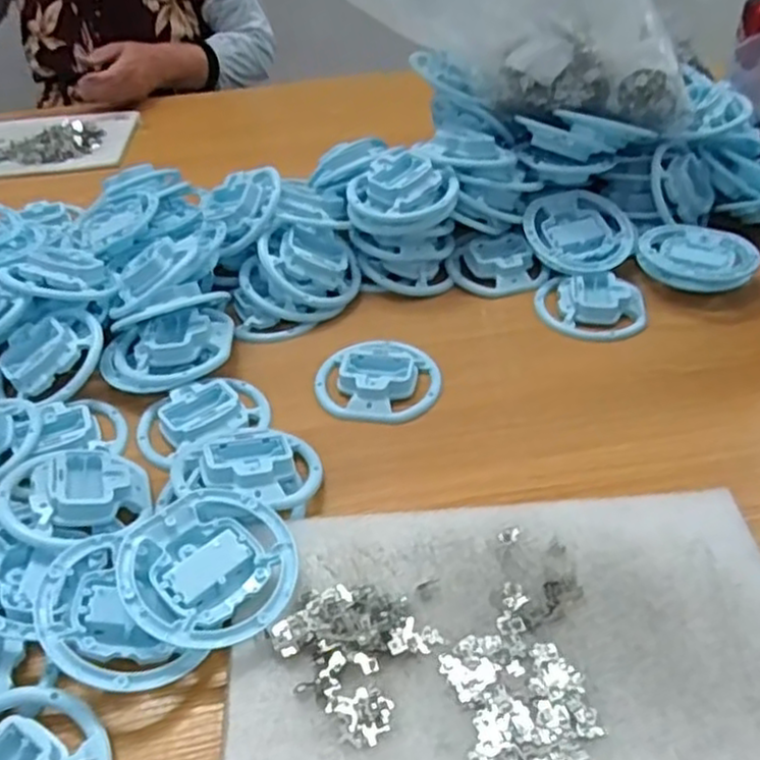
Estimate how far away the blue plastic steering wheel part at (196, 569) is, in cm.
45.2
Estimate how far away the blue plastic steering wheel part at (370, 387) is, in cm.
61.5
